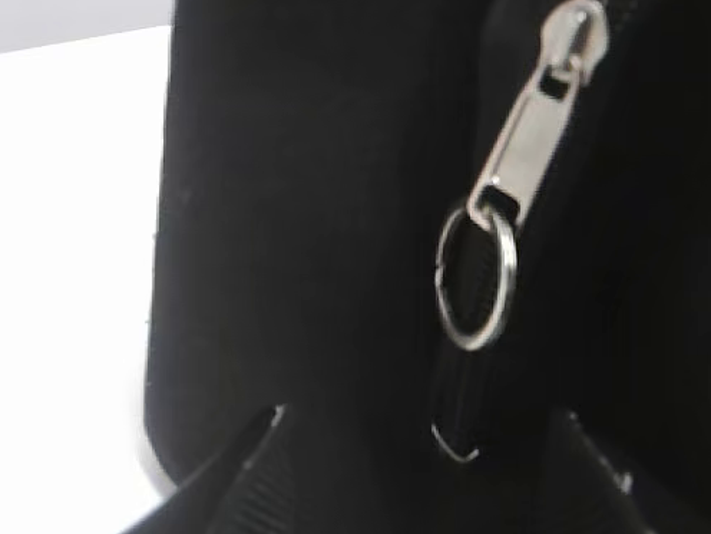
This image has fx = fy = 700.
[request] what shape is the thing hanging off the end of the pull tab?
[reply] A round ring
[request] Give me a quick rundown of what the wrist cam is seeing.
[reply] A close-up of a black item with a zipper, with a silver metal pull and a ring hanging from it. There's a bright white surface on the left, and dark gripper fingers show at the bottom edge. The image is a bit blurry.
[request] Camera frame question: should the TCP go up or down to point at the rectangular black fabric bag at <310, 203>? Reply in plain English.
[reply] To face the rectangular black fabric bag at <310, 203> head-on, the arm should shift in its camera frame up.
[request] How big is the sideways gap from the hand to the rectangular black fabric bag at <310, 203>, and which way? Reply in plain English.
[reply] The arm's lateral step to align the jaws with the rectangular black fabric bag at <310, 203> is 2.2 cm left.
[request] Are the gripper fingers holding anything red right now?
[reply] No, nothing red in view
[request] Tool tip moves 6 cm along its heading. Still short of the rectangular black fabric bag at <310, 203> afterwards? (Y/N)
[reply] N
